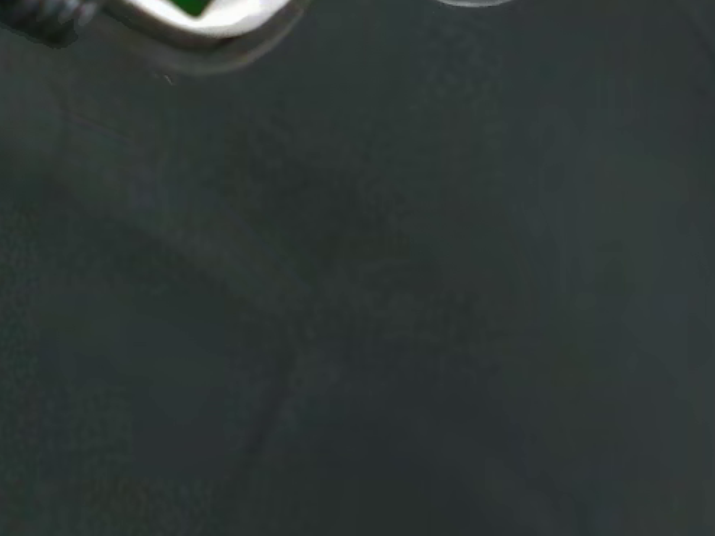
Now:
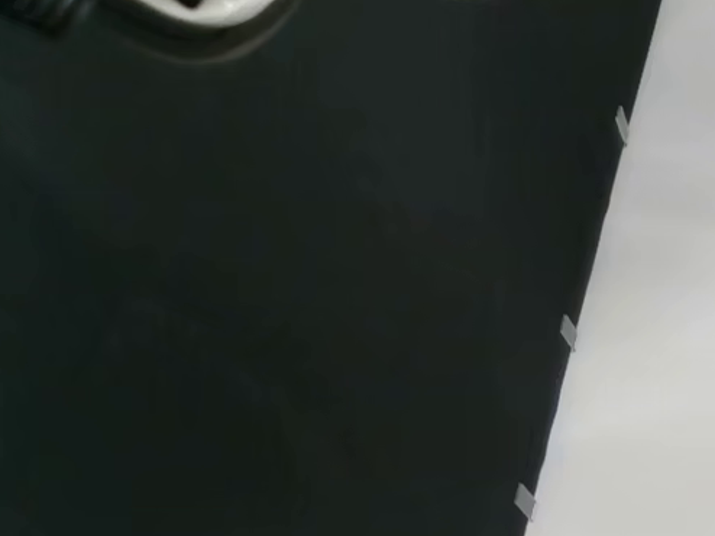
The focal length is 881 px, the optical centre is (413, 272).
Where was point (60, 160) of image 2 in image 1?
[203, 238]
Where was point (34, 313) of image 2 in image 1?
[199, 394]
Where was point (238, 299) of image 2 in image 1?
[408, 357]
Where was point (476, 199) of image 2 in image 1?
[655, 220]
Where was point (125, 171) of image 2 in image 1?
[270, 241]
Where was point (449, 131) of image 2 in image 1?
[609, 153]
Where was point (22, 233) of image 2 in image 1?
[176, 316]
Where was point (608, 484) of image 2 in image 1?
out of view
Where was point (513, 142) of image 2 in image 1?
[685, 155]
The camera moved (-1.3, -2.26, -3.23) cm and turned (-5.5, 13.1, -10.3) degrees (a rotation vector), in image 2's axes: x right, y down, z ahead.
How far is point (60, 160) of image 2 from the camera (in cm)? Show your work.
Match in image 1: (203, 238)
Lens distortion: small
Without the rotation = (203, 238) rotated by (5.5, -13.1, 10.3) degrees = (-10, 86)
Shift in y = 86 - 160 = -74 px
Pixels from centre = 86 - 272 = -186 px
Depth = (focal length * move down - pixels from centre * move ahead) / shift = (881 * (-2.26) - (-186) * (-3.23)) / (-74) = (-1991.06 - 600.78) / (-74) = -2591.84 / (-74) = 35.0 cm
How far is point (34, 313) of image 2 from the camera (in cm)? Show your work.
Match in image 1: (199, 394)
Lens distortion: small
Without the rotation = (199, 394) rotated by (5.5, -13.1, 10.3) degrees = (-41, 253)
Shift in x = -41 - 34 = -75 px
Pixels from centre = -41 - 413 = -454 px
Depth = (focal length * move right - pixels from centre * move ahead) / shift = (881 * (-1.3) - (-454) * (-3.23)) / (-75) = (-1145.3 - 1466.42) / (-75) = -2611.72 / (-75) = 34.8 cm
